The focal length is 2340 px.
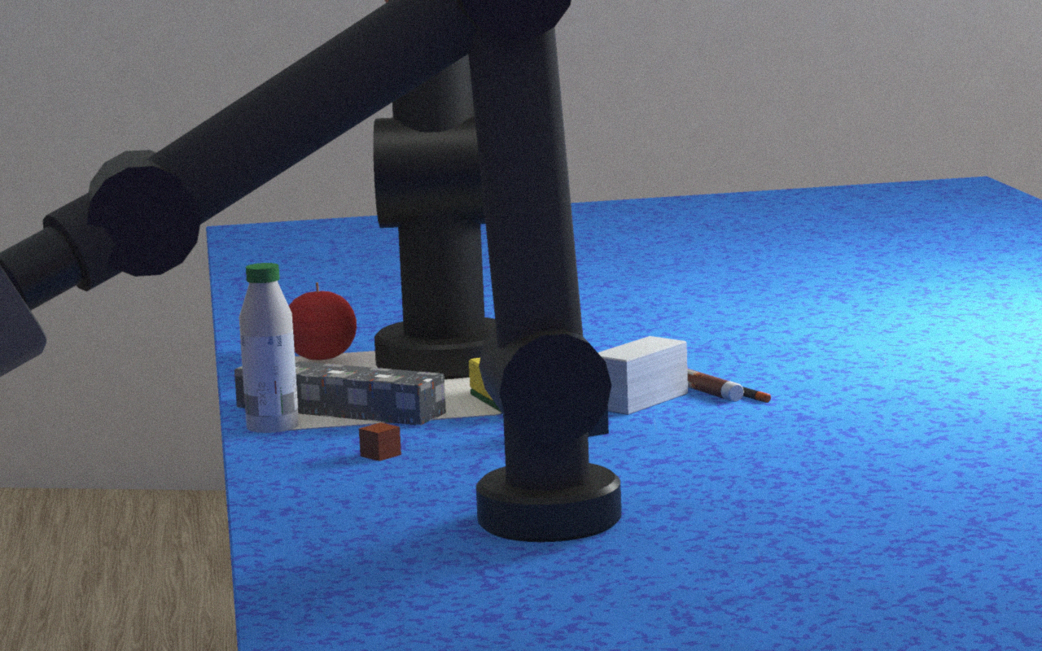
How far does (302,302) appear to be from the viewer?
2382mm

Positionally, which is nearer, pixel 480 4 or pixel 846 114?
pixel 480 4

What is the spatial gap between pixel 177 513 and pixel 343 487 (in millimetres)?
2986

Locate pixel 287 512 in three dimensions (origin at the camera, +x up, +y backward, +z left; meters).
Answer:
(-0.151, -1.887, 0.188)

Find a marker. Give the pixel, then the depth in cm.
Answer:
(715, 386), 218.6 cm

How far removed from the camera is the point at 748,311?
255.9 centimetres

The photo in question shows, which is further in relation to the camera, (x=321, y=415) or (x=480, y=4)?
(x=321, y=415)

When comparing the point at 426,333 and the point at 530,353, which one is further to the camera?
the point at 426,333

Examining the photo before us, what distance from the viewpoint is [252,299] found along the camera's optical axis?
2.112m

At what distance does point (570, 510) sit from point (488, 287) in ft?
3.249

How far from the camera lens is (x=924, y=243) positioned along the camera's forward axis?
2901mm

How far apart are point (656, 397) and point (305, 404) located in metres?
0.328

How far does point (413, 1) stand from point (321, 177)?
311.8 cm

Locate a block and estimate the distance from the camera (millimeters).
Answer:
(379, 441), 2022 millimeters

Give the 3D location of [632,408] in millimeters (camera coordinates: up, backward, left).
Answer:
(-77, -2145, -103)

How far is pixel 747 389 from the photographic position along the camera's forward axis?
7.169ft

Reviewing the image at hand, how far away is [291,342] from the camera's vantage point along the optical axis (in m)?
2.128

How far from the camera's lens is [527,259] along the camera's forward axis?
1753mm

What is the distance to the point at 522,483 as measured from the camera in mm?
1799
